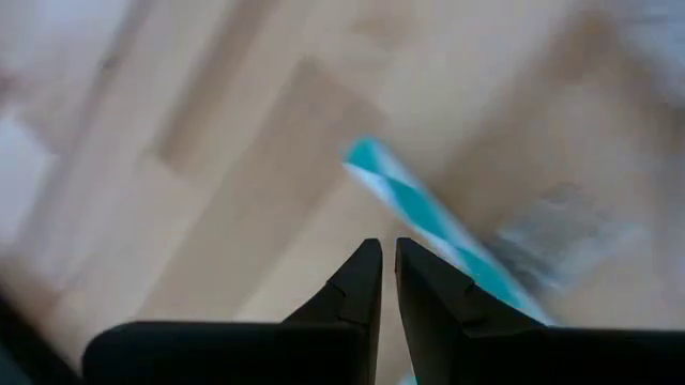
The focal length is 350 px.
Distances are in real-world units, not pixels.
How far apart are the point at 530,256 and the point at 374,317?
0.09 m

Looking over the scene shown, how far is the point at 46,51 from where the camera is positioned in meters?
0.18

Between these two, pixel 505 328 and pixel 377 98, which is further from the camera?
pixel 377 98

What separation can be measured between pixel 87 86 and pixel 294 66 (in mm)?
112

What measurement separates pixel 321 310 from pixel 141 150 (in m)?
0.15

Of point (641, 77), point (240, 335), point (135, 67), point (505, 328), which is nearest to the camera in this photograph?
point (240, 335)

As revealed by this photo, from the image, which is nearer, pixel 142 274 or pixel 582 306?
pixel 582 306

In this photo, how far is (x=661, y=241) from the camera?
4.57 inches

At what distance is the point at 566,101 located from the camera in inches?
4.69

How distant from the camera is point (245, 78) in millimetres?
149

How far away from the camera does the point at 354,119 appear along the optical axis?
13.9 cm

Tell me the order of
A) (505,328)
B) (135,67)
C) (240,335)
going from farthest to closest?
(135,67) → (505,328) → (240,335)

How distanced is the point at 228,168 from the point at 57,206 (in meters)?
0.11

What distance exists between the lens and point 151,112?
163mm

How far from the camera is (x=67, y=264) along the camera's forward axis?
18.9 centimetres

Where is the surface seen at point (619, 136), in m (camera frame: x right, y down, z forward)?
(0.093, -0.020, 0.116)

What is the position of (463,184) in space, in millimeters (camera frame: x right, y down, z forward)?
(45, -4, 131)

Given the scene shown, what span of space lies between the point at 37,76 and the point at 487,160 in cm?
22.5

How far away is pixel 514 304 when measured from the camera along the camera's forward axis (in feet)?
0.40

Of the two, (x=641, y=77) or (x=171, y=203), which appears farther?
(x=171, y=203)

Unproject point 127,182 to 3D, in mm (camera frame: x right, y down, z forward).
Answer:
(-108, -7, 171)

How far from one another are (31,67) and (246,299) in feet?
0.55

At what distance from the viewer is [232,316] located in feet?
0.54
